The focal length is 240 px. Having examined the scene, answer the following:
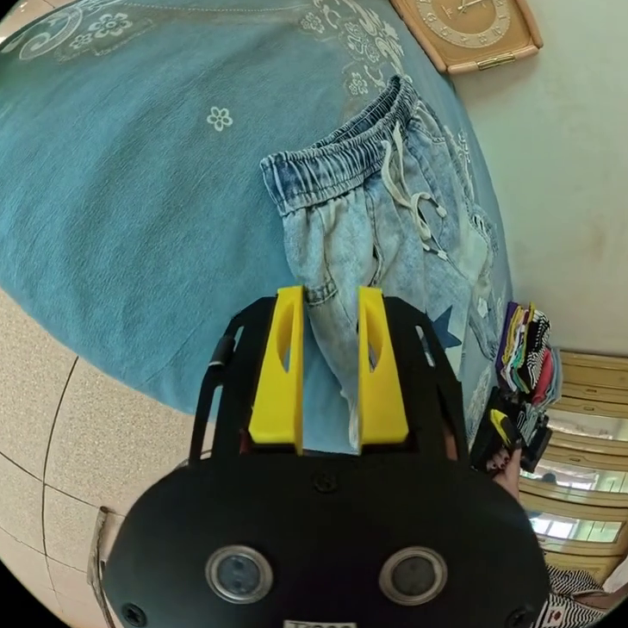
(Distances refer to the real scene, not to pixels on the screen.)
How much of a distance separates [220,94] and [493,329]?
122.7 cm

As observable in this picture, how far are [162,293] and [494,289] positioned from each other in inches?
45.48

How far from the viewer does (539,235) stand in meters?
0.87

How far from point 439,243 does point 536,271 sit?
1.28m

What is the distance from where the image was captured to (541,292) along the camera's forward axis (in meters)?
1.16

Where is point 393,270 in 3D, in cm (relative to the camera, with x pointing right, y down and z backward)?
(11.1, -6.0, -32.6)

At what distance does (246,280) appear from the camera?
0.21m

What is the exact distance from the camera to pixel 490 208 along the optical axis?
2.524 ft

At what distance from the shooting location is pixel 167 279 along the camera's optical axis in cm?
16.9

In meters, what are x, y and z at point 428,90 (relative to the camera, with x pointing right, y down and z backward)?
(0.290, -0.576, -0.416)

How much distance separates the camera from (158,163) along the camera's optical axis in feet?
0.48

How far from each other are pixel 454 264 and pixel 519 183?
2.760ft

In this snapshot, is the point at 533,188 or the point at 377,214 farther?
the point at 533,188

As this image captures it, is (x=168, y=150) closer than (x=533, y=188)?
Yes

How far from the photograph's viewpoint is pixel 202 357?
0.644 feet

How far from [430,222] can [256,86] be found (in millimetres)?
347

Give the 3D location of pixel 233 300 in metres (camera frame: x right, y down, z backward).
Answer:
(-0.070, -0.012, -0.206)

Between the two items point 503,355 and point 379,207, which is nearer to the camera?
point 379,207

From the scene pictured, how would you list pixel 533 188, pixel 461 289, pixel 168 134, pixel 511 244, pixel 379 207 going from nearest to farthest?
pixel 168 134 < pixel 379 207 < pixel 461 289 < pixel 533 188 < pixel 511 244

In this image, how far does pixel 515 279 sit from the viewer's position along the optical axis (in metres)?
1.22

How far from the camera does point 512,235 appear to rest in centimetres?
98.9

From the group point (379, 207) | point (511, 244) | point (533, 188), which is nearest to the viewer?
point (379, 207)
